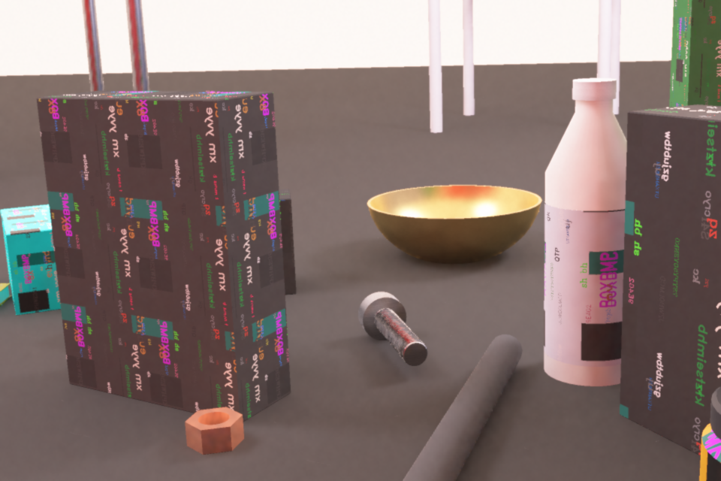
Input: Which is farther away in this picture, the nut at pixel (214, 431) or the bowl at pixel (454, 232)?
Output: The bowl.
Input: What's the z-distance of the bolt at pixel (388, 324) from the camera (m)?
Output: 0.753m.
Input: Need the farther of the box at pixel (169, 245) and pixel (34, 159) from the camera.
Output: Pixel (34, 159).
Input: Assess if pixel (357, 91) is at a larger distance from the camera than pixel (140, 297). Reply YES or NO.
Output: YES.
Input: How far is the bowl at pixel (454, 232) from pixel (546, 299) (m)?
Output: 0.282m.
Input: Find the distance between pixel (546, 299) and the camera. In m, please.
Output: 0.696m.
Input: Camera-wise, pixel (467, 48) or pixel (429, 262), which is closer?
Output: Pixel (429, 262).
